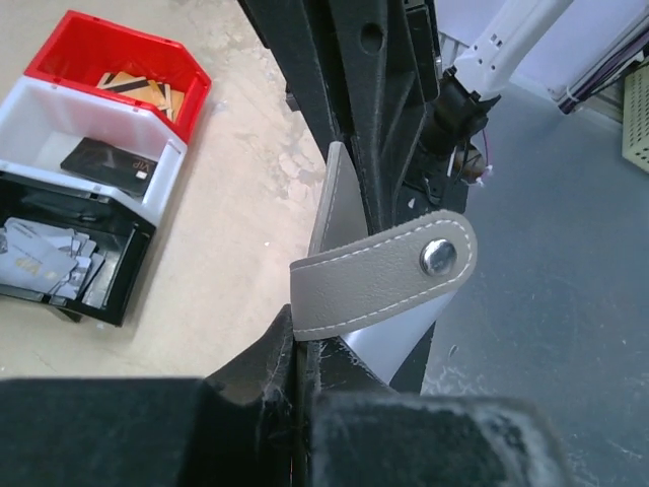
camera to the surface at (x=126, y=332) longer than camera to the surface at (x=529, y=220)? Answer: no
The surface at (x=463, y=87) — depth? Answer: 52.1 cm or so.
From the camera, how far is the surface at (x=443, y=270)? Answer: The surface at (x=443, y=270) sits about 9.6 cm away.
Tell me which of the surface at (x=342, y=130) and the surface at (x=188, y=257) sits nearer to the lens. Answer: The surface at (x=342, y=130) is closer to the camera.
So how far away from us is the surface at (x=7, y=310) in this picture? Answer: About 41.0 cm from the camera.
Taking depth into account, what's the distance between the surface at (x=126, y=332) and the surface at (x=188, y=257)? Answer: Approximately 10.9 cm.
